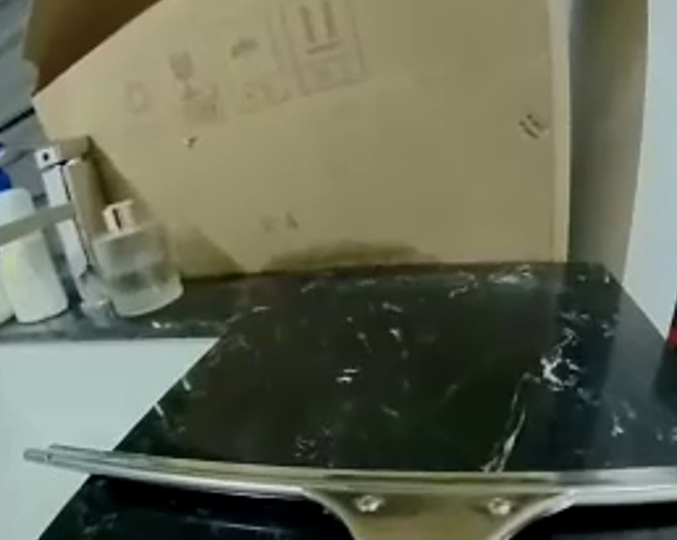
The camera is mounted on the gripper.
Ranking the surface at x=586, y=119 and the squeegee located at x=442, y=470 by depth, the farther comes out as the surface at x=586, y=119.
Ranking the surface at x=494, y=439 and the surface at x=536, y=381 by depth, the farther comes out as the surface at x=536, y=381.
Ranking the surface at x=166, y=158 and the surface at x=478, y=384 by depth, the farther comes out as the surface at x=166, y=158.
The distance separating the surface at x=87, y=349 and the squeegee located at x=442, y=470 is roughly 0.361 m.
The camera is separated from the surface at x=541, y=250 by 0.328 m.
